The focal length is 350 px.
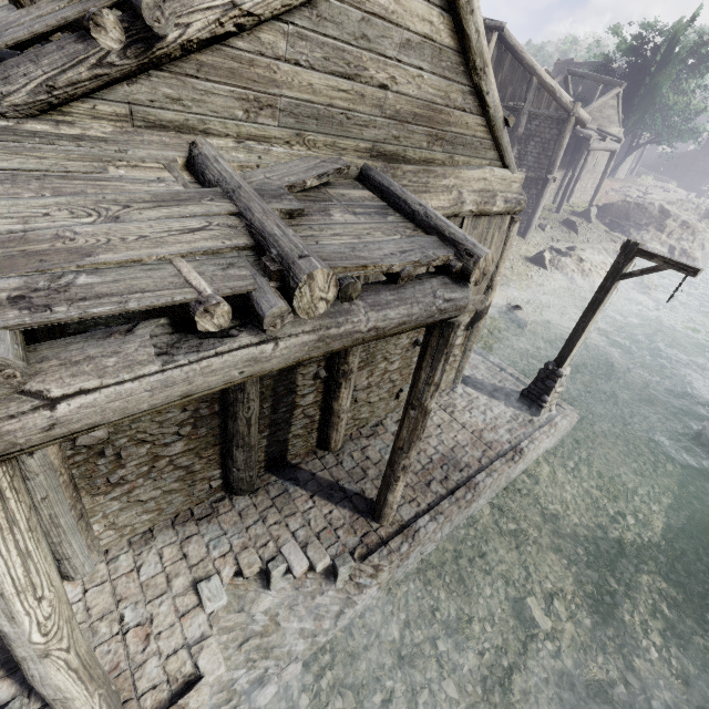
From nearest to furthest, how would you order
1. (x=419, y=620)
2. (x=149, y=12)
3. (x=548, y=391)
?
1. (x=149, y=12)
2. (x=419, y=620)
3. (x=548, y=391)

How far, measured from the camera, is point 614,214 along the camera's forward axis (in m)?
27.4

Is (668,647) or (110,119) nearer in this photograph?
(110,119)

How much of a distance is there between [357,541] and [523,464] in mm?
5520

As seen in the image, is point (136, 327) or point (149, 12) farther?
point (149, 12)

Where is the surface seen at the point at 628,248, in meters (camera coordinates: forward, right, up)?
(8.19, 6.33, 2.44)

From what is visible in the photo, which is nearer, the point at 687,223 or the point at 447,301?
the point at 447,301

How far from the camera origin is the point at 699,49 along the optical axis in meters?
29.8

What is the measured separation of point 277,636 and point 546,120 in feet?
80.8

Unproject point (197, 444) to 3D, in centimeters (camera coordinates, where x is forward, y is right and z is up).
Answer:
(582, -258, -148)

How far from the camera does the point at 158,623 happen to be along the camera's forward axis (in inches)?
200

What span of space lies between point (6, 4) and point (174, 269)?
3.62 metres

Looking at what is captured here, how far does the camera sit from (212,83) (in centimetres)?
348

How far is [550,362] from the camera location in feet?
33.1

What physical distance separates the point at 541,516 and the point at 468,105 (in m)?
9.06

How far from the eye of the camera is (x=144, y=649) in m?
4.82

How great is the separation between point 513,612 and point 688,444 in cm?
945

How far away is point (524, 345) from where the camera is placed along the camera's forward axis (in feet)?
48.1

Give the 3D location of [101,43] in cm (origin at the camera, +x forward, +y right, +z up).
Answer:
(281, -200, 246)

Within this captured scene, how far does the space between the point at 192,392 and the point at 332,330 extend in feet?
4.03

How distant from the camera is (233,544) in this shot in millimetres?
6129

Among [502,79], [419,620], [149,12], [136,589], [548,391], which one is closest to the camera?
[149,12]

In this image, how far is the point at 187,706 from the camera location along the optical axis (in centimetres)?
439
